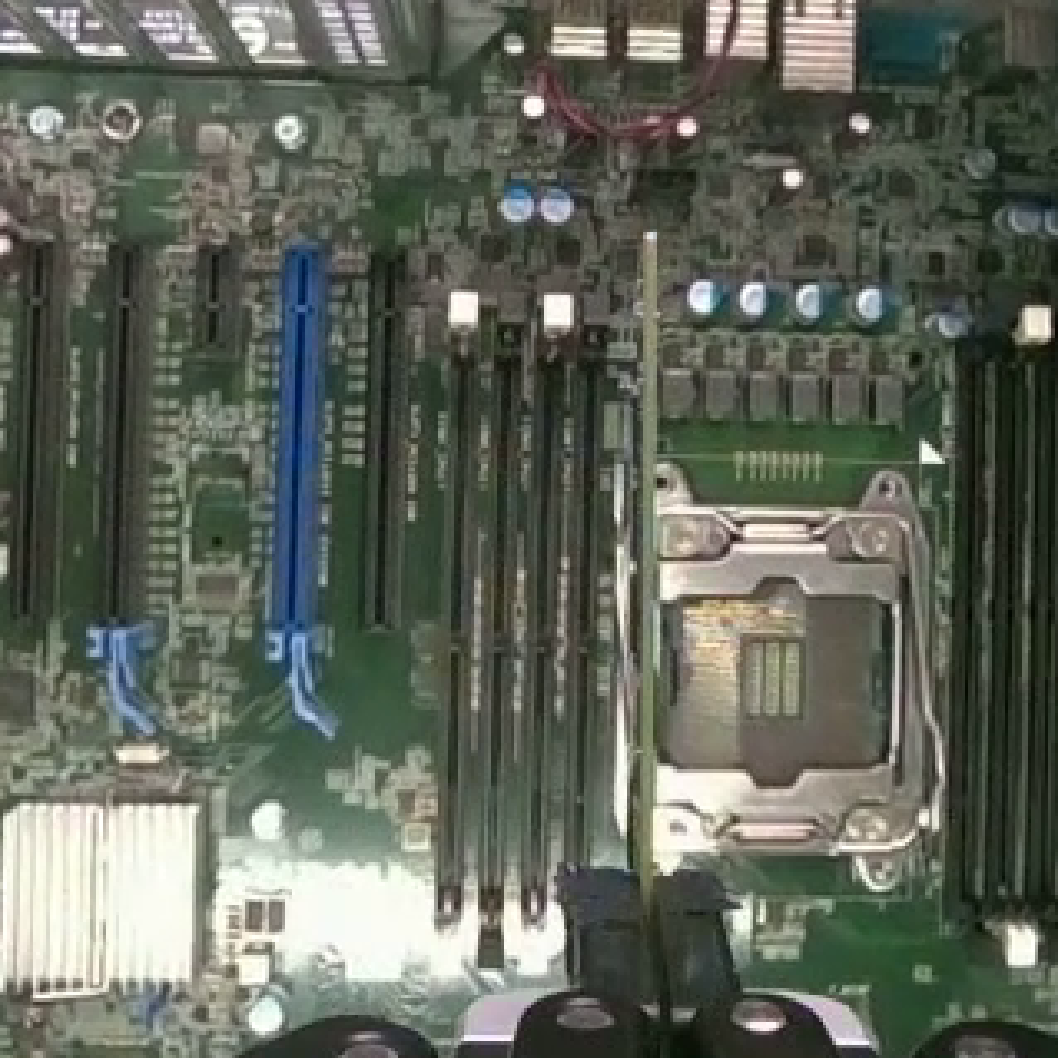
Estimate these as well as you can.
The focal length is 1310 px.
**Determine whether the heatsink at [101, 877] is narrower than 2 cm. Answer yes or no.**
no

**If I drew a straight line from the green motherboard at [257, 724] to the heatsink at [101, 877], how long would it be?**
4.9 cm

